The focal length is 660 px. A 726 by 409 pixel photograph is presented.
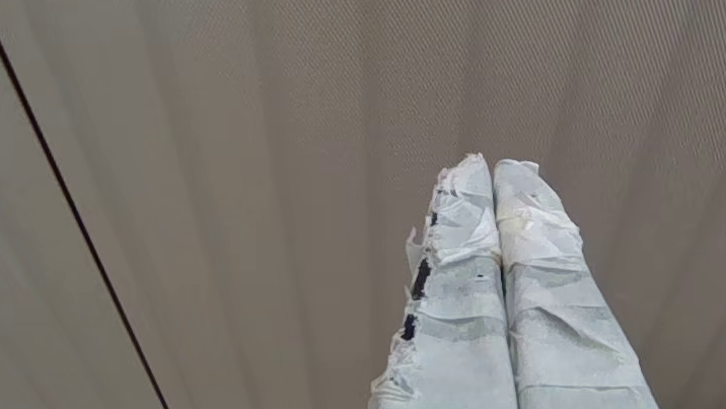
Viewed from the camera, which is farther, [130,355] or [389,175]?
[130,355]

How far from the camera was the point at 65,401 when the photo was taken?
0.503m

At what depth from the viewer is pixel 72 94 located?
12.39 inches

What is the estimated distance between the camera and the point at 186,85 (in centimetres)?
30.7

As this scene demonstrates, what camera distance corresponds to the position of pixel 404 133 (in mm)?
318

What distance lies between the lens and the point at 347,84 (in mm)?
301

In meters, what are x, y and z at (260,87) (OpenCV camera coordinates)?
(-0.045, -0.052, 0.305)

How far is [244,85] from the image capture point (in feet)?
0.999

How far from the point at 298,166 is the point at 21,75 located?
12.7 cm

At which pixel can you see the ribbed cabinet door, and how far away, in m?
(242, 104), 0.311 m

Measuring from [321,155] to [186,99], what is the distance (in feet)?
0.219

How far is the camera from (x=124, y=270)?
15.59 inches

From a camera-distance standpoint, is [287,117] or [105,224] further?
[105,224]

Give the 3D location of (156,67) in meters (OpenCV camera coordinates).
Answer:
(-0.089, -0.060, 0.301)

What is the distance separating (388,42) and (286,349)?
236 millimetres

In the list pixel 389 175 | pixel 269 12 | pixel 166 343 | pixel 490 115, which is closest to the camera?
pixel 269 12

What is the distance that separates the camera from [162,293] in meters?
0.409

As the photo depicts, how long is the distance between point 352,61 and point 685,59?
0.149 m
